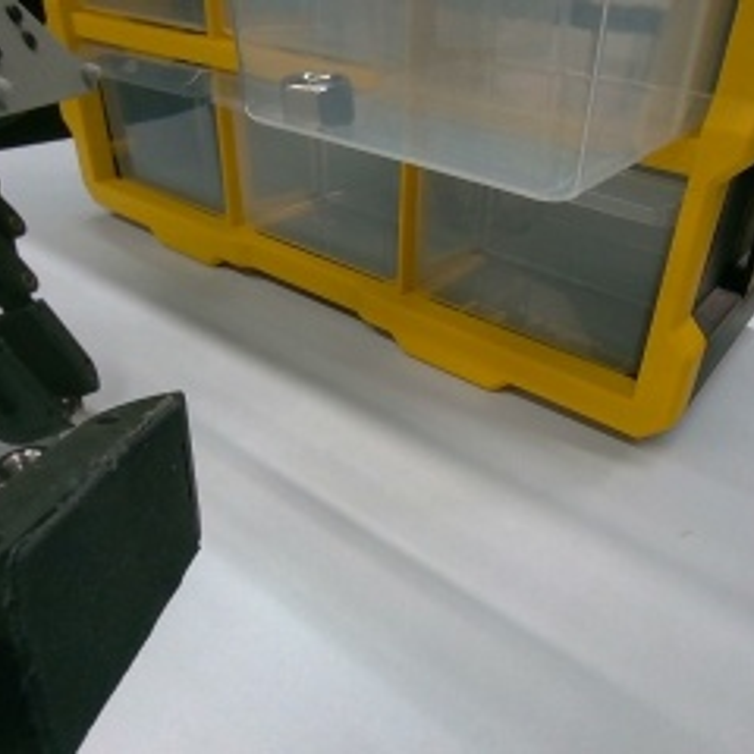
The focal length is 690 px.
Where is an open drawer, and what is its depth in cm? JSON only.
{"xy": [485, 95], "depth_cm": 16.3}
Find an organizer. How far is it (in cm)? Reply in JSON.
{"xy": [516, 369], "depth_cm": 28.2}
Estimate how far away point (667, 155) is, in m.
0.215
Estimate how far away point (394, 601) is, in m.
0.202
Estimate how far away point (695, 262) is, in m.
0.228
